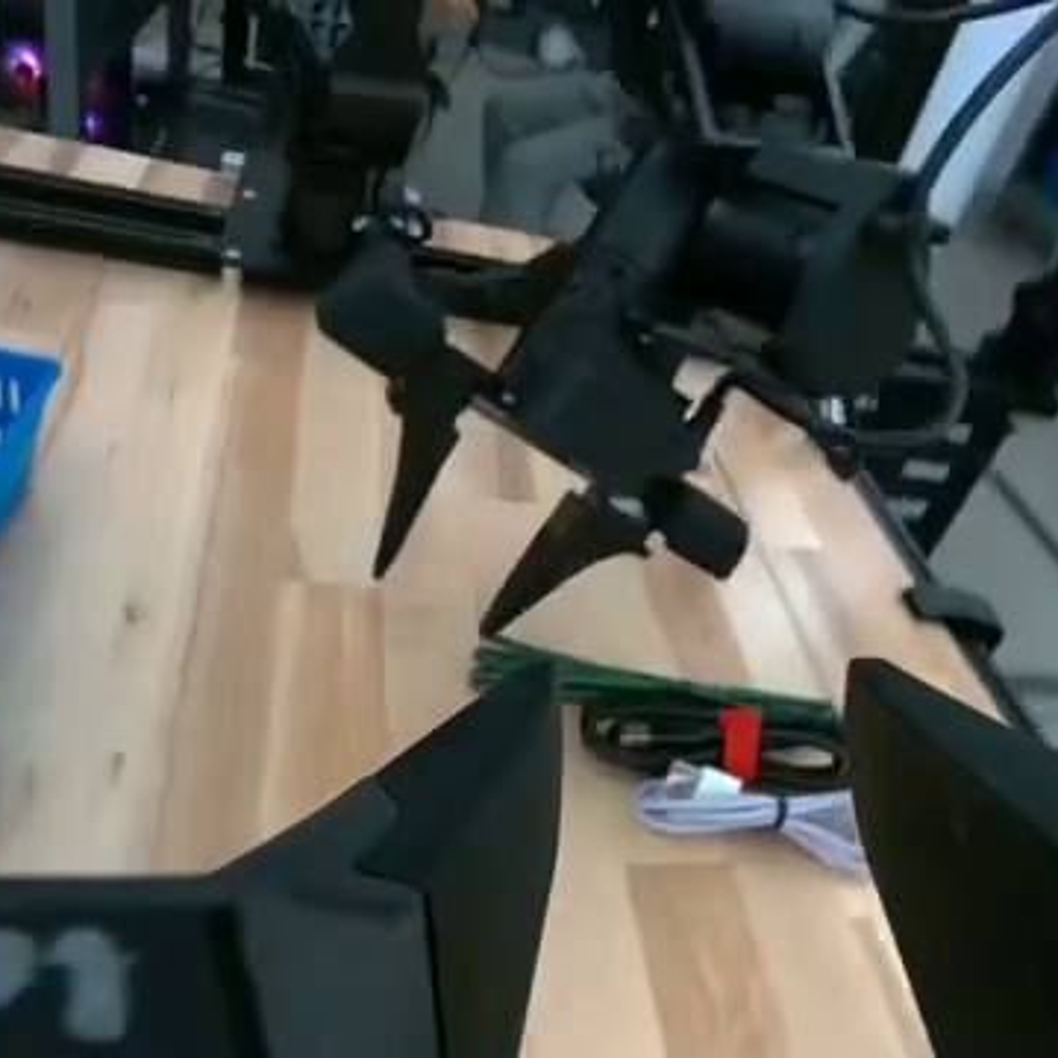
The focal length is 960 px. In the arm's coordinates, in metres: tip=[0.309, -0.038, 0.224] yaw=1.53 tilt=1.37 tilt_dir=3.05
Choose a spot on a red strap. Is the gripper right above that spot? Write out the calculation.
Red strap: at (742, 721)
Where the gripper would land: below the image
Gap right in the image ≈ 0.090 m
Gap up in the image ≈ 0.221 m
Image right, in the arm's axes = (cos(yaw), sin(yaw)) = (cos(1.53), sin(1.53)) = (0.041, 0.999)
Image up, in the arm's axes = (-sin(yaw), cos(yaw)) = (-0.999, 0.041)
Move = gap right · image right + gap up · image up = 0.090 · (0.041, 0.999) + 0.221 · (-0.999, 0.041) = (-0.217, 0.099) m
Goal = tip + move = (0.309, -0.038) + (-0.217, 0.099) = (0.092, 0.061) m
Length of the move = √((-0.217)² + 0.099²) = 0.239 m
Lined up (within 0.02 m)? 0.239 ≥ 0.02, so no
